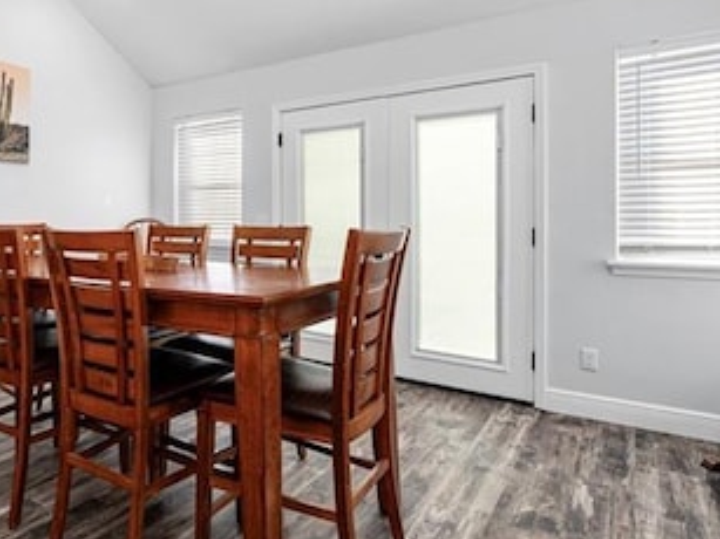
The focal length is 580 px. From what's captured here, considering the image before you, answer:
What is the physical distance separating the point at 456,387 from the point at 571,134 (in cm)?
167

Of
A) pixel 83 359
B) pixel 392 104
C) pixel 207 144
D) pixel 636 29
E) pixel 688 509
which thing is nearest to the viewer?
pixel 83 359

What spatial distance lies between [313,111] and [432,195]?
3.63ft

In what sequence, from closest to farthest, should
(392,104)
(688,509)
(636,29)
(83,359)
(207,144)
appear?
(83,359)
(688,509)
(636,29)
(392,104)
(207,144)

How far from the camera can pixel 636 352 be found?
3.47 metres

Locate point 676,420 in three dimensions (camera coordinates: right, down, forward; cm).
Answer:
(151, 73, 341)

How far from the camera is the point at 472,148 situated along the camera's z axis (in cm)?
374

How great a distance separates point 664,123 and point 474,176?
97 centimetres

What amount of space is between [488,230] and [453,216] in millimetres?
226

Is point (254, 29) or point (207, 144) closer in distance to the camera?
point (254, 29)

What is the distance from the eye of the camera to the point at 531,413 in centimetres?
361

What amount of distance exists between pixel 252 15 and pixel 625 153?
8.14ft

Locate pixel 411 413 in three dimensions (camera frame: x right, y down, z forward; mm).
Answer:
(235, 797, 3496)

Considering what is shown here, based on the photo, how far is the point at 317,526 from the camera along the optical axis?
222 cm

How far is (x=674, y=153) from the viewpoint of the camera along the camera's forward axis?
334 cm

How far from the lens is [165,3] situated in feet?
12.8

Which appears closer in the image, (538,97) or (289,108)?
(538,97)

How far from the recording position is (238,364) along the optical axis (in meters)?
1.53

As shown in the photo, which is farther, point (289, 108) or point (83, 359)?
point (289, 108)

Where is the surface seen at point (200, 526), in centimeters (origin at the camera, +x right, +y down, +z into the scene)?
(-52, 81, 184)

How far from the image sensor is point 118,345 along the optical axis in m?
1.62

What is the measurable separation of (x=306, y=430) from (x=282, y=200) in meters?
2.88

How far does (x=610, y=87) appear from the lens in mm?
3395
